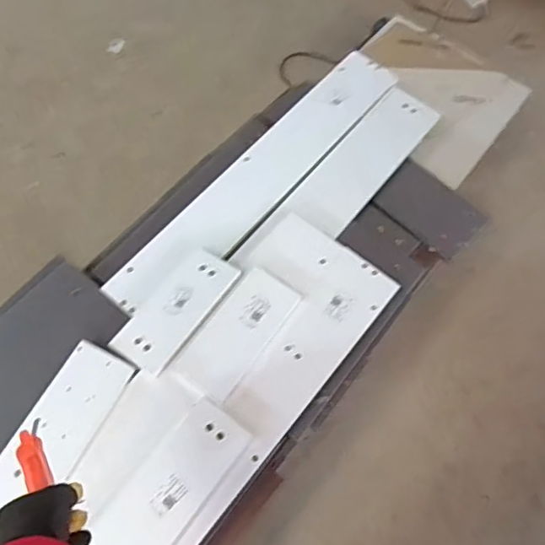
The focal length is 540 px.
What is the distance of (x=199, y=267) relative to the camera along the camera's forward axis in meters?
0.986

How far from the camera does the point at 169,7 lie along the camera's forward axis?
6.316 feet

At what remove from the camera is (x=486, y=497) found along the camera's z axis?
121.9 centimetres

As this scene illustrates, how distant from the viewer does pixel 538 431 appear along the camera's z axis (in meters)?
1.287

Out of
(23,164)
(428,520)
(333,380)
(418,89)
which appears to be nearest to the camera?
(333,380)

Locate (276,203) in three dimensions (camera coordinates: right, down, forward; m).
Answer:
(0.007, -0.136, 1.071)

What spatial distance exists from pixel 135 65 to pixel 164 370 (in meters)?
1.219

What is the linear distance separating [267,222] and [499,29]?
1345mm

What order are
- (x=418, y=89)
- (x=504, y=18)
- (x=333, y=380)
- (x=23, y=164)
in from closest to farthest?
1. (x=333, y=380)
2. (x=418, y=89)
3. (x=23, y=164)
4. (x=504, y=18)

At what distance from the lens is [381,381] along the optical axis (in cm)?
126.7

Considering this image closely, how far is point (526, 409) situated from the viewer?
4.266 feet

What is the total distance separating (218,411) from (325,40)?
142.6cm

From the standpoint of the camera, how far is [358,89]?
1.189 meters

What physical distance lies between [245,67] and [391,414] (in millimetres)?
1222

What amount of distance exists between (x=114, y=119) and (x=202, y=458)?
115.1 centimetres

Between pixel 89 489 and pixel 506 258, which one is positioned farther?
pixel 506 258

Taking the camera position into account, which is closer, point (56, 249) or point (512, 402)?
point (512, 402)

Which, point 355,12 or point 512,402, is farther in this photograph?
point 355,12

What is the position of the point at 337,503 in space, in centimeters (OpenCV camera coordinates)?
(14.4, 51.0, 120.1)

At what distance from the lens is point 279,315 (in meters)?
0.947

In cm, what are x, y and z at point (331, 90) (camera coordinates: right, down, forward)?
(13.0, -40.4, 120.7)

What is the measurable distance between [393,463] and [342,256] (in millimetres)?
527

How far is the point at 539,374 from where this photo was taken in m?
1.330
